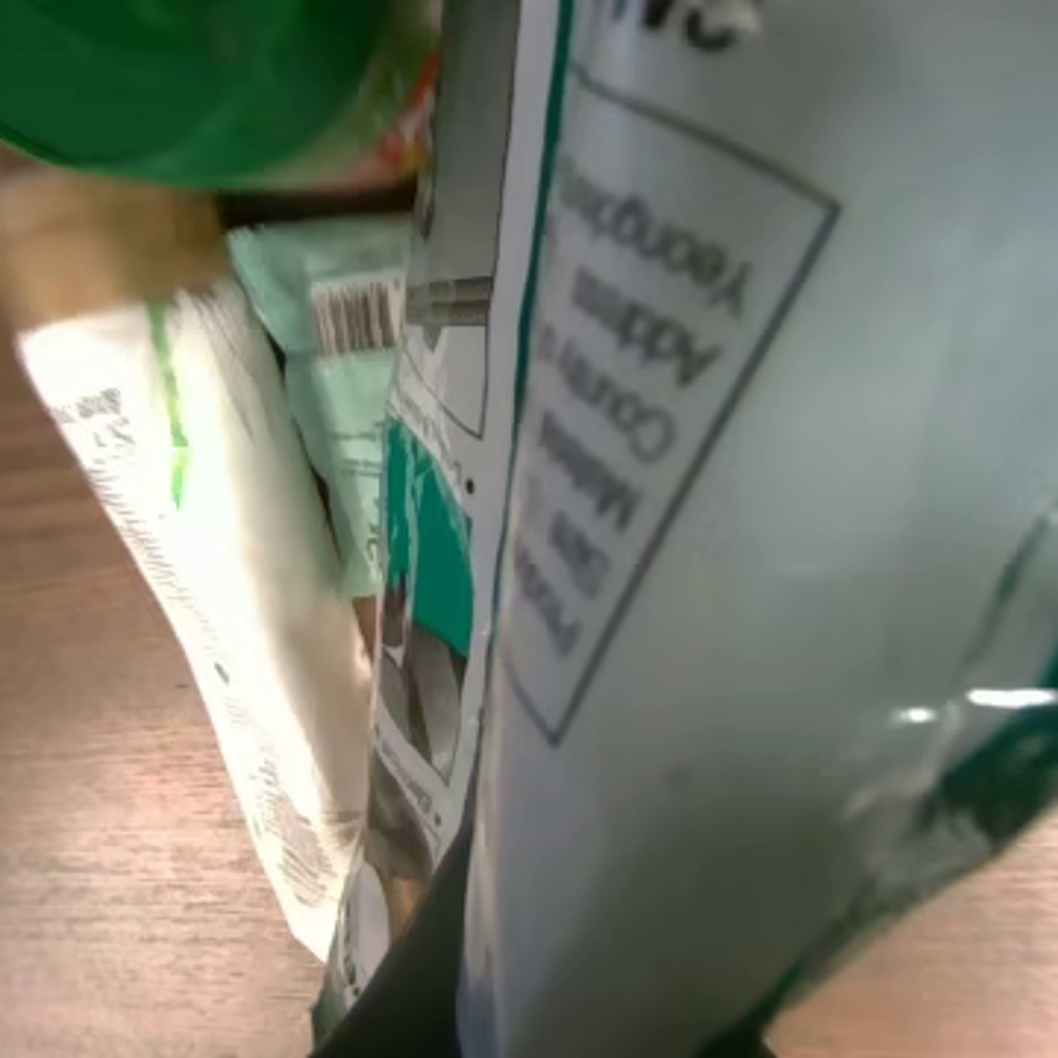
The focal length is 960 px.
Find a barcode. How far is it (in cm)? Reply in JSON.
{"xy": [354, 304], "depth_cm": 18.1}
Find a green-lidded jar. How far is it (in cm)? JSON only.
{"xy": [189, 92], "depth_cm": 11.9}
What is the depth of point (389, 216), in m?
0.18
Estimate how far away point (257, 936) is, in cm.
28.5
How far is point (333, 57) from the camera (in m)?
0.12
